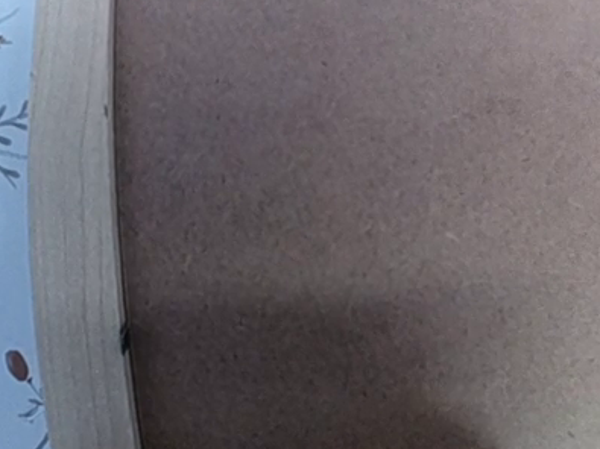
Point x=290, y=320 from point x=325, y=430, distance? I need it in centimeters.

2.4

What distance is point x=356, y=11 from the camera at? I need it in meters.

0.116

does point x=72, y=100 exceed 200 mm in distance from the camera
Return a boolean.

false

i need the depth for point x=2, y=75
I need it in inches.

4.8

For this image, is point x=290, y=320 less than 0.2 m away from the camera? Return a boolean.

true

